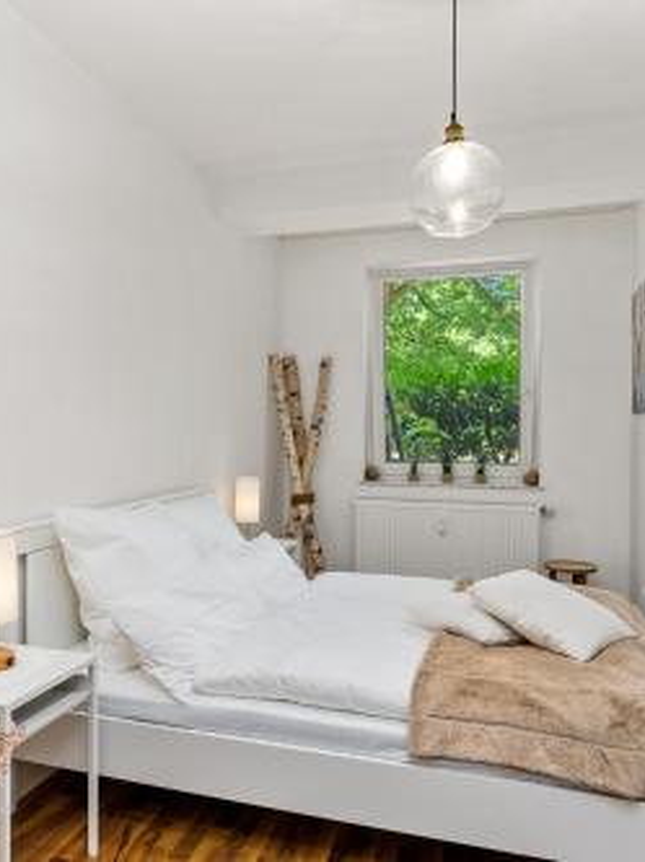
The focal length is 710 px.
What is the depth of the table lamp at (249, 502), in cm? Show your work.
Endpoints: (247, 475), (247, 537)
True size ≈ 35.1 cm
Size in pixels = 537 - 475 = 62 px
Distance from the camera = focal length * true size / size in pixels = 710 * 35.1 / 62 = 402.0 cm
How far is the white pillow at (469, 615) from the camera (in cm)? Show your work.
Endpoints: (407, 608), (519, 639)
True size ≈ 40.4 cm
Size in pixels = sqrt((519 - 407)^2 + (639 - 608)^2) = 116 px
Distance from the camera = focal length * true size / size in pixels = 710 * 40.4 / 116 = 247.3 cm
